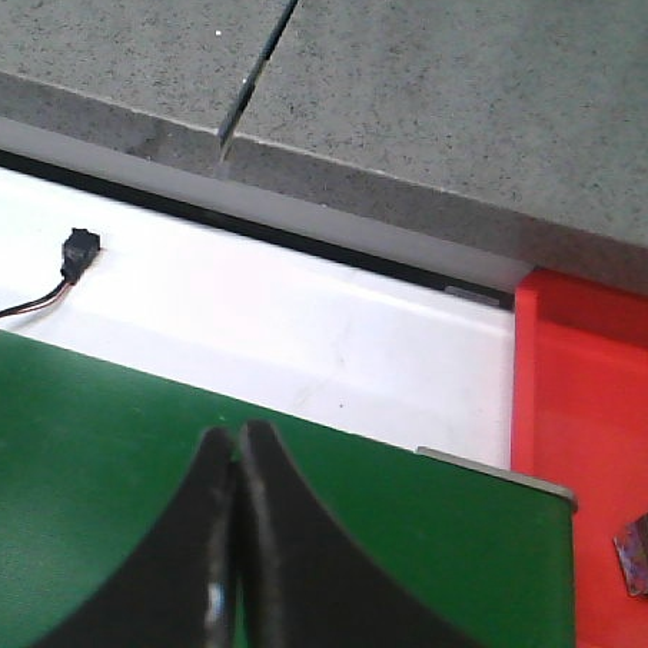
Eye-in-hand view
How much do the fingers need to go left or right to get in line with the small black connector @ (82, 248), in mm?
Left by 109 mm
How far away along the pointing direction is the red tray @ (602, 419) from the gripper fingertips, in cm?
30 cm
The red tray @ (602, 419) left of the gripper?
Nope
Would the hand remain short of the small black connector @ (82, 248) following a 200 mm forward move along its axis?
Yep
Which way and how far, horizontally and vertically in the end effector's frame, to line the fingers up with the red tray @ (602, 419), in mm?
Right by 231 mm; down by 165 mm
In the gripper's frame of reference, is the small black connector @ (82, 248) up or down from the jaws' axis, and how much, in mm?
Down by 74 mm
